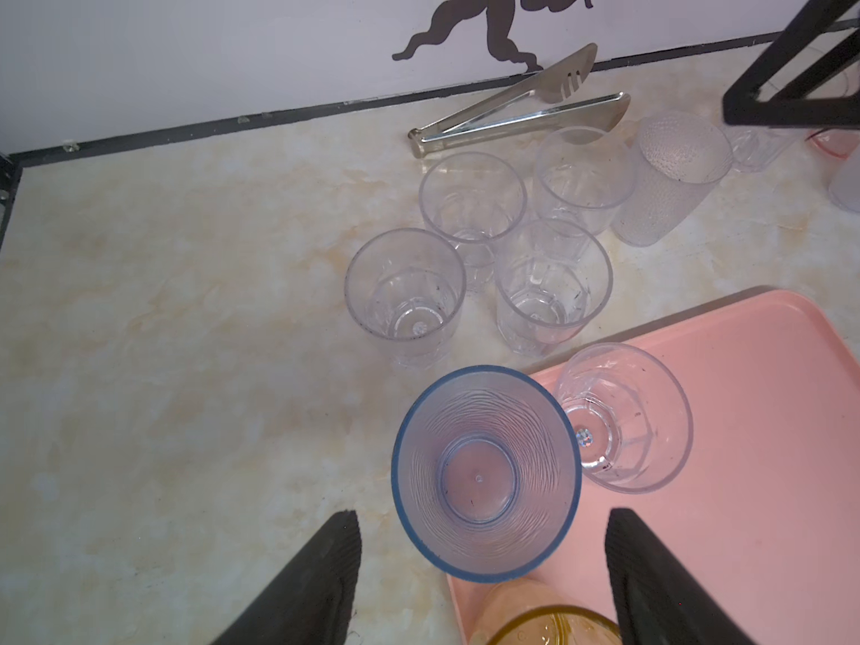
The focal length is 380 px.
Best lateral move for the gripper to clear the frosted tumbler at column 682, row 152: left.
Direction to move the gripper sideways, toward the salmon-pink tray at column 805, row 514: right.
The frosted tumbler is the target; the vertical direction the salmon-pink tray at column 805, row 514 needs to travel in the image is up.
